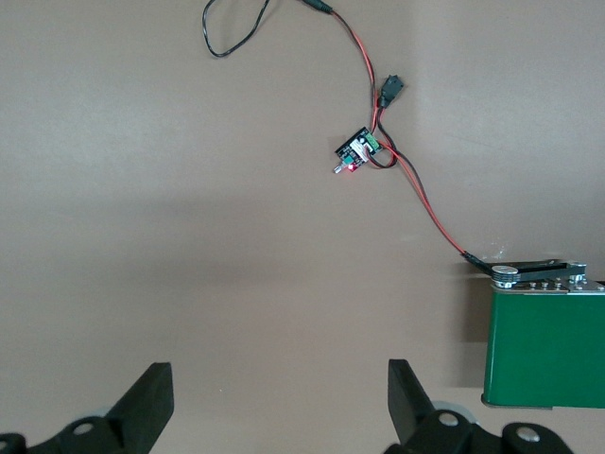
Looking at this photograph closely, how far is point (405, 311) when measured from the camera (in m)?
0.515

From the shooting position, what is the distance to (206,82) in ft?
1.544

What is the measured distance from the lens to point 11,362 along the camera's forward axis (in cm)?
56.9

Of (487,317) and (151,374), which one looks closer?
(151,374)

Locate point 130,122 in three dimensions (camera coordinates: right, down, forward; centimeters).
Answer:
(-23.3, -14.5, 48.6)

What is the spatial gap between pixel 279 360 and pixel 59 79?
1.607ft

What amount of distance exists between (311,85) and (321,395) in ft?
1.447

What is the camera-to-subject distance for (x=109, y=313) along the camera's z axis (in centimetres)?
54.3

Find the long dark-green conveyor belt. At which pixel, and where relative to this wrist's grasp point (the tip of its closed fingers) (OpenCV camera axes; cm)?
(548, 351), offset (30.7, 8.5, 27.9)

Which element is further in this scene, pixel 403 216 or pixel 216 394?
pixel 216 394

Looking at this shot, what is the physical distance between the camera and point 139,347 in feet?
1.810

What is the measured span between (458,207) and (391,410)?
1.284 feet

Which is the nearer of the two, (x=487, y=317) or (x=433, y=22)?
(x=433, y=22)

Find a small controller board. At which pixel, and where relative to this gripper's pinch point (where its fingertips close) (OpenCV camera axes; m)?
(359, 150), offset (0.078, -0.164, 0.299)

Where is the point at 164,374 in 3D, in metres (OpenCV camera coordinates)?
(-0.055, 0.056, 0.143)

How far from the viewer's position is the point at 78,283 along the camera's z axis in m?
0.536

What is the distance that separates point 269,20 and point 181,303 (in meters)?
0.400

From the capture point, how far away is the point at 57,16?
46.4cm

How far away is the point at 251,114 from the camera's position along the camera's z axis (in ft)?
1.560
